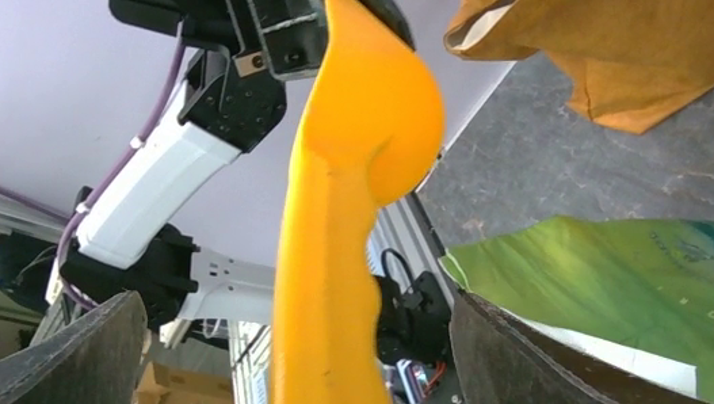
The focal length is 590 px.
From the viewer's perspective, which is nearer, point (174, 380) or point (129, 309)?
point (129, 309)

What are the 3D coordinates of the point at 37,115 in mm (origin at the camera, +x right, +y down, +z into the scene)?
(-427, -115, 748)

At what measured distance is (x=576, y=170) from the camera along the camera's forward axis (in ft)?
2.176

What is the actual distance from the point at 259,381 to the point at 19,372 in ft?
3.582

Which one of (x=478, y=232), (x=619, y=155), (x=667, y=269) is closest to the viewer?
(x=667, y=269)

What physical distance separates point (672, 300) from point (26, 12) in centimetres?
71.5

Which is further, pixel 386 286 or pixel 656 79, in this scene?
pixel 386 286

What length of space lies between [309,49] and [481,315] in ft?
0.572

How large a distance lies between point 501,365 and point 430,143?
0.090 meters

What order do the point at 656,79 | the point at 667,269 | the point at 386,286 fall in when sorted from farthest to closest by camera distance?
the point at 386,286 > the point at 656,79 > the point at 667,269

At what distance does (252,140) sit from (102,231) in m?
0.166

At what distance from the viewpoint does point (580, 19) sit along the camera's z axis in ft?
1.623

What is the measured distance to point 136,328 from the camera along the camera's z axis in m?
0.139

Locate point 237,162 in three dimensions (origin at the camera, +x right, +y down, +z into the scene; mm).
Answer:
(-182, -60, 878)

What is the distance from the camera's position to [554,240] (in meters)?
0.318

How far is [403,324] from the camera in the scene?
0.668 metres

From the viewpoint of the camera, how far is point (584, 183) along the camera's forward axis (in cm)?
64.7

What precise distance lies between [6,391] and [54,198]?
850 millimetres

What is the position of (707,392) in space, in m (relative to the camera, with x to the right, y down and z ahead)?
(0.139, 0.076, 0.240)

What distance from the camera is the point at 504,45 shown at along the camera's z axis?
1.603 ft

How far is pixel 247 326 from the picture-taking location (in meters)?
1.253

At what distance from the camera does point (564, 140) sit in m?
0.692

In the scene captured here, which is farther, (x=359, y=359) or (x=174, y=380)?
(x=174, y=380)
